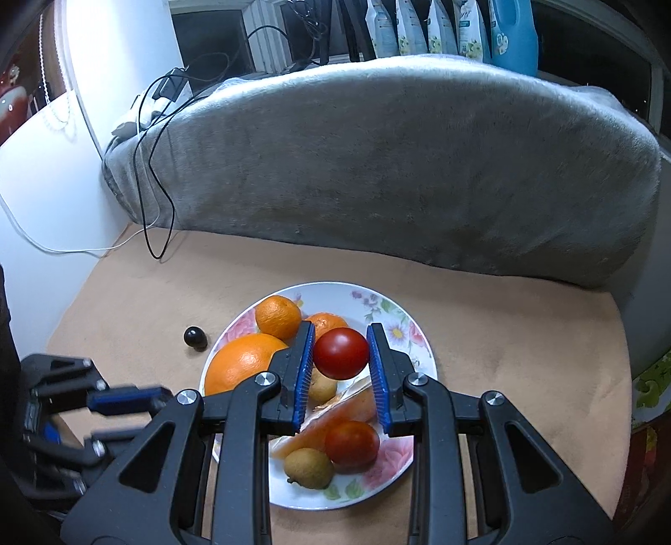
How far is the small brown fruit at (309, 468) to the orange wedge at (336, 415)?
1.5 inches.
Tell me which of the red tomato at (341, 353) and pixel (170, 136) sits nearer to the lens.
The red tomato at (341, 353).
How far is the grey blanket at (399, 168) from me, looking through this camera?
7.5 inches.
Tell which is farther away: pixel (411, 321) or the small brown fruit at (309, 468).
Pixel (411, 321).
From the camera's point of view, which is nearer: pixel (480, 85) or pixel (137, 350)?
Pixel (480, 85).
